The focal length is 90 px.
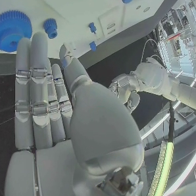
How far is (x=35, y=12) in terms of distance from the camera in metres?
0.074

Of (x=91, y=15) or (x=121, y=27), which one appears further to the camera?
(x=121, y=27)

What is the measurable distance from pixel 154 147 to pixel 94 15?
3.521 meters

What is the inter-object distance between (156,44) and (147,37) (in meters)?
0.096

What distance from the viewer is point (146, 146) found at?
2901mm

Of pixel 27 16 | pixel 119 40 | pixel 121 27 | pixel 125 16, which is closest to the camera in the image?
pixel 27 16

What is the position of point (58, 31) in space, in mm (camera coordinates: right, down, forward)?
(-75, -105, 143)

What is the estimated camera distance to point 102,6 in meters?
0.136

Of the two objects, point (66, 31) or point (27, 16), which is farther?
point (66, 31)

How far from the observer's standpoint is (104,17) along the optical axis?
0.165m

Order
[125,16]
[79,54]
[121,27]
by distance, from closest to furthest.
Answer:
1. [125,16]
2. [121,27]
3. [79,54]

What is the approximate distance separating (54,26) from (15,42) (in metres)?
0.064

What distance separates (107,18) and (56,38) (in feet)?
0.398

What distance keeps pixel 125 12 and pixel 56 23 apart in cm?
16.5

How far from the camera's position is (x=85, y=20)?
0.510 ft

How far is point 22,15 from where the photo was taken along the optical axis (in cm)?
6.1

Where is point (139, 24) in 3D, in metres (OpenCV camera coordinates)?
(0.188, -0.242, 0.311)

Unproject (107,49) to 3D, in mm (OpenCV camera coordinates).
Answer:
(57, -223, 486)

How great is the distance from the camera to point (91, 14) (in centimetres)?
14.6

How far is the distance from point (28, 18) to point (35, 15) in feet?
0.035

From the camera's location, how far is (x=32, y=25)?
0.090 meters

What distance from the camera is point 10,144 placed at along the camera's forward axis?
0.420 m

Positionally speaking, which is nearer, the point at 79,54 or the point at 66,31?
the point at 66,31
